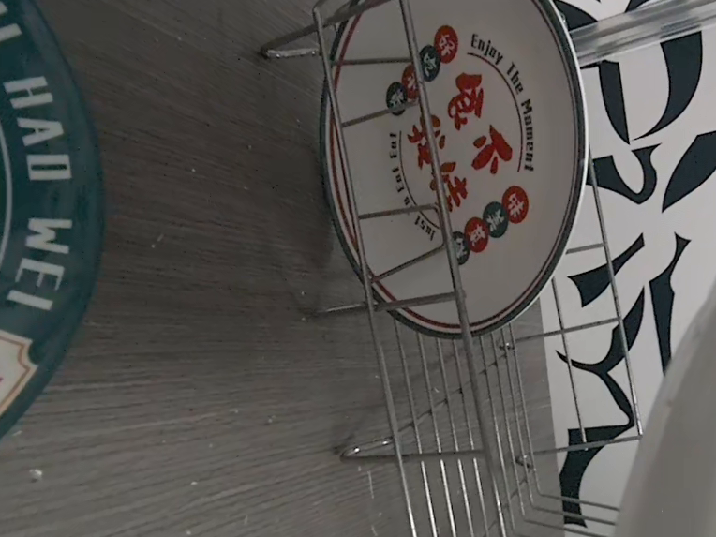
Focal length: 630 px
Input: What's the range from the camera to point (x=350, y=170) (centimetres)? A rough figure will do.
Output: Its depth is about 41 cm.
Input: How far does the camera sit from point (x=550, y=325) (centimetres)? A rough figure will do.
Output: About 80 cm from the camera.
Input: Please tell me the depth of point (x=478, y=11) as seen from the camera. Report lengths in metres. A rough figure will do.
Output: It's roughly 0.32 m from the lens.
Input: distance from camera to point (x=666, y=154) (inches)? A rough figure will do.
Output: I'd say 29 in.
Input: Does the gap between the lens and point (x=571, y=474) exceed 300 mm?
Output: yes
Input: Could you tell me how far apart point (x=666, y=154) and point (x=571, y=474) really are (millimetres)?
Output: Looks like 401 mm.
